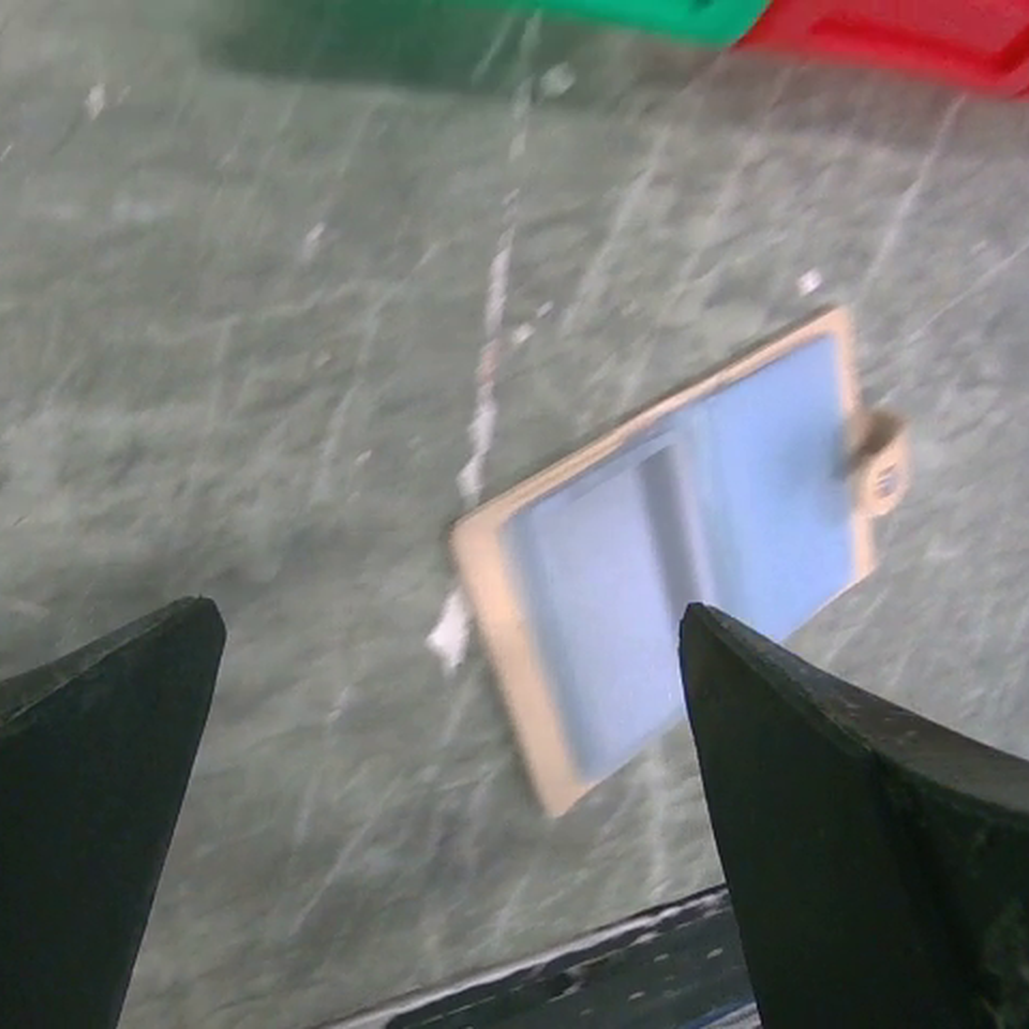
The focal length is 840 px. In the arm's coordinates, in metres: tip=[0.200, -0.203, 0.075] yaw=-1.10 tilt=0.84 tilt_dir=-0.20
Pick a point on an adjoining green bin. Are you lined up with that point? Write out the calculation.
Adjoining green bin: at (719, 31)
Going straight down, the gripper lands at: (338, 544)
Error right in the picture ≈ 0.078 m
Error up in the picture ≈ 0.114 m
Picture right, in the arm's axes = (cos(yaw), sin(yaw)) = (cos(-1.10), sin(-1.10)) = (0.454, -0.891)
Picture up, in the arm's axes = (-sin(yaw), cos(yaw)) = (0.891, 0.454)
Move = error right · picture right + error up · picture up = 0.078 · (0.454, -0.891) + 0.114 · (0.891, 0.454) = (0.137, -0.018) m
Target = tip + move = (0.200, -0.203) + (0.137, -0.018) = (0.337, -0.221) m
Distance to move = √(0.137² + (-0.018)²) = 0.138 m
Lined up (within 0.02 m)? 0.138 ≥ 0.02, so no
